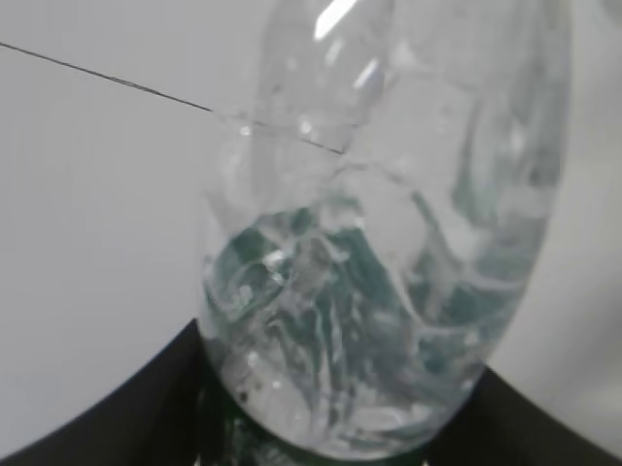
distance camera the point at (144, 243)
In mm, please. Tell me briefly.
The estimated depth of the point at (144, 243) from the camera is 405 millimeters.
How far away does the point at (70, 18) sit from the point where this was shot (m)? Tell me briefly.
The point at (70, 18) has a depth from the camera of 0.441 meters.
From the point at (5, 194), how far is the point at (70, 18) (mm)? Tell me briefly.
The estimated distance from the point at (70, 18) to the point at (5, 194) is 171 millimeters.
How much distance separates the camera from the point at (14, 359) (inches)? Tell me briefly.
Relative to the camera, the point at (14, 359) sits at a depth of 14.3 inches.
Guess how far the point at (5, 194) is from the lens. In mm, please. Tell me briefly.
The distance between the lens and the point at (5, 194) is 399 millimeters.
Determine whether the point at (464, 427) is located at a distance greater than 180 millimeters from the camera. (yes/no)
no
